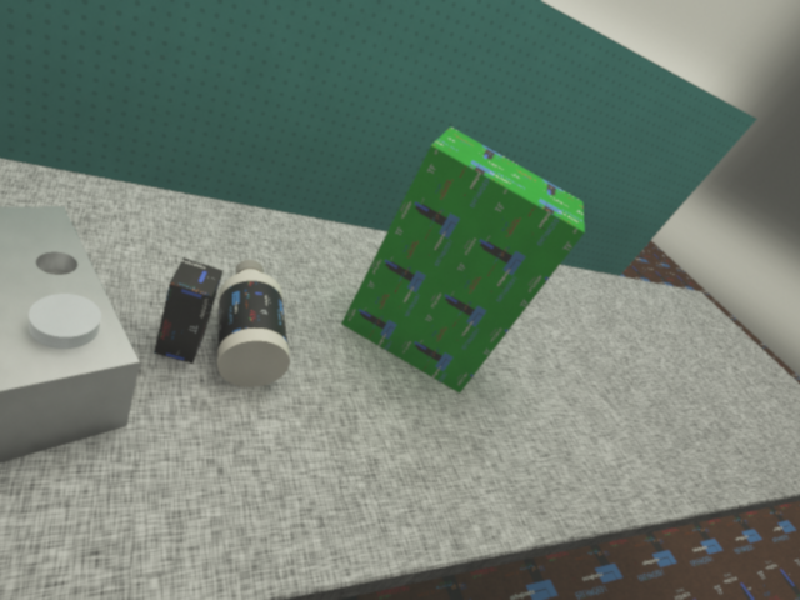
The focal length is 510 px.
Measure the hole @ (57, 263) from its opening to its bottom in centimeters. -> 2 cm
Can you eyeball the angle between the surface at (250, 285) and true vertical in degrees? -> 74°
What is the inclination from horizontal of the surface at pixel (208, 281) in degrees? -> 0°
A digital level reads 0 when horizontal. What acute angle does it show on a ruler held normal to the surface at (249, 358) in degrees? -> 0°
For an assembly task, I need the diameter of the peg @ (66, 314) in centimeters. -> 4 cm
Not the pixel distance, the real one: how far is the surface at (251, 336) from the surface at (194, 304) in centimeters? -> 6 cm
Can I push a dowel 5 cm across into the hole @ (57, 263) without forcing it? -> no
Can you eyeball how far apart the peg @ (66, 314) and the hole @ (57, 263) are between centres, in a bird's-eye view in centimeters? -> 7 cm
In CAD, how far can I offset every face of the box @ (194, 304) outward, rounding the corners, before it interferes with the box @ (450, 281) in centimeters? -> 16 cm
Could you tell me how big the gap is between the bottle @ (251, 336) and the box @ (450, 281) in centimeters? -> 8 cm
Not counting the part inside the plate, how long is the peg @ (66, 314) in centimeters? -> 1 cm
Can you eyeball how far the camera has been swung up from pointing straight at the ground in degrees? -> 57°
